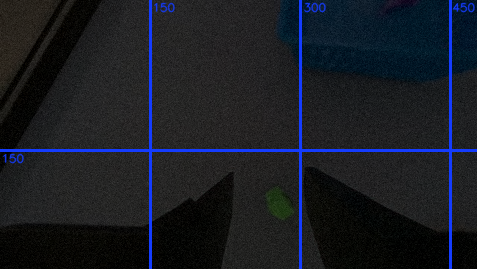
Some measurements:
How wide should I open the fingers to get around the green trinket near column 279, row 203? 0.015 m
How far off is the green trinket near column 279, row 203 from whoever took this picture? 0.149 m
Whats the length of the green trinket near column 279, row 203 0.022 m
